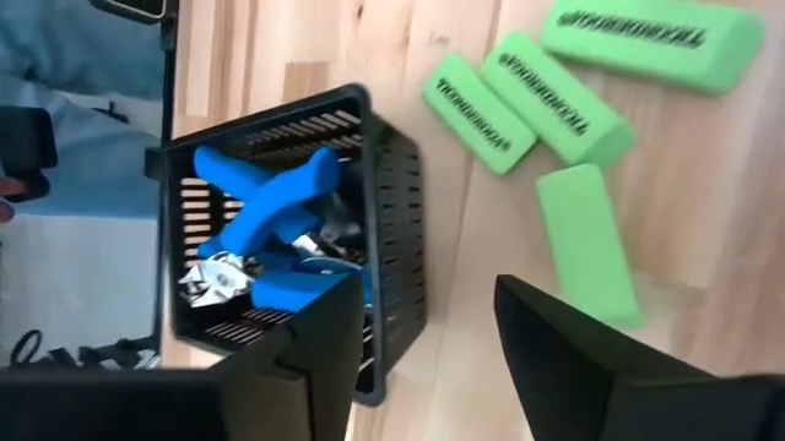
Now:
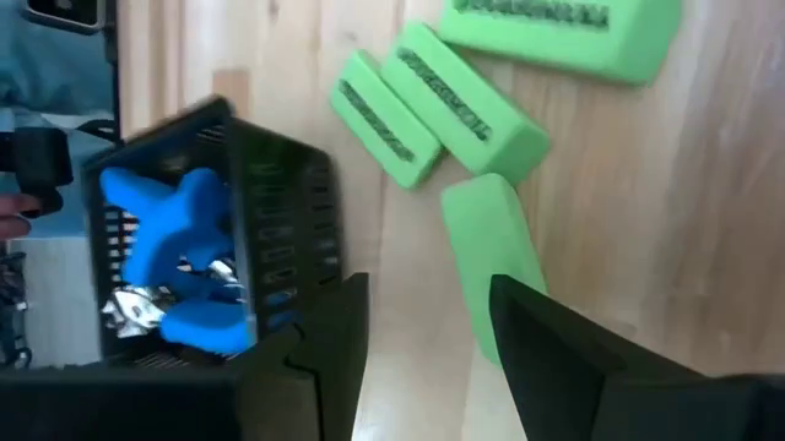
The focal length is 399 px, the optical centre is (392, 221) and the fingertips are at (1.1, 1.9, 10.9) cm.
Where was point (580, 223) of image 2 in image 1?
[660, 205]
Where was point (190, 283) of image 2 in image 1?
[273, 257]
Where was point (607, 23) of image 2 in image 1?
[702, 43]
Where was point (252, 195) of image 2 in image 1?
[377, 173]
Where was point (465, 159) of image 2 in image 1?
[561, 150]
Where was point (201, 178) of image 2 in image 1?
[324, 156]
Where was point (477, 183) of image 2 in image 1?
[575, 171]
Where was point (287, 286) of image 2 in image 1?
[389, 254]
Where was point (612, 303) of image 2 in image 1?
[685, 270]
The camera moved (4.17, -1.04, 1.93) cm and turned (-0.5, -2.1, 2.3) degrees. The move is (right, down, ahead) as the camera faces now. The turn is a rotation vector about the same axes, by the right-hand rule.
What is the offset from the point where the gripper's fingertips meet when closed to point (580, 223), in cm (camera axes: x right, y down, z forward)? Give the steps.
Match in image 1: (660, 205)
Lens distortion: small
With the camera's turn undone = (660, 205) rotated by (0.5, 2.1, -2.3) degrees = (681, 190)
Shift in x = 681 - 580 = 101 px
Pixels from centre = 681 - 392 = 289 px
Depth = (focal length × move right - pixels from centre × move ahead) / shift = (399 × 4.17 - 289 × 1.93) / 101 = (1663.83 - 557.77) / 101 = 1106.06 / 101 = 11.0 cm
Right of the camera = (x - centre x) × depth / focal length = (580 - 392) × 11.0 / 399 = 5.2 cm
Down from the camera = (y - centre y) × depth / focal length = (223 - 221) × 11.0 / 399 = 0.1 cm
Offset = (right, down, depth) - fingertips = (5.2, 0.1, 11.0) - (1.1, 1.9, 10.9) = (4.1, -1.8, 0.1) cm
Between the fingers? maybe
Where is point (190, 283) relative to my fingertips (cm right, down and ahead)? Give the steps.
Match in image 1: (273, 257)
Lens distortion: small
With the camera's turn undone = (273, 257) rotated by (0.5, 2.1, -2.3) degrees = (290, 258)
Shift in x = 290 - 190 = 100 px
Pixels from centre = 290 - 392 = -102 px
Depth = (focal length × move right - pixels from centre × move ahead) / shift = (399 × 4.17 - (-102) × 1.93) / 100 = (1663.83 - (-196.86)) / 100 = 1860.69 / 100 = 18.6 cm
Right of the camera = (x - centre x) × depth / focal length = (190 - 392) × 18.6 / 399 = -9.4 cm
Down from the camera = (y - centre y) × depth / focal length = (283 - 221) × 18.6 / 399 = 2.9 cm
Offset = (right, down, depth) - fingertips = (-9.4, 2.9, 18.6) - (1.1, 1.9, 10.9) = (-10.5, 1.0, 7.7) cm
Between the fingers? no
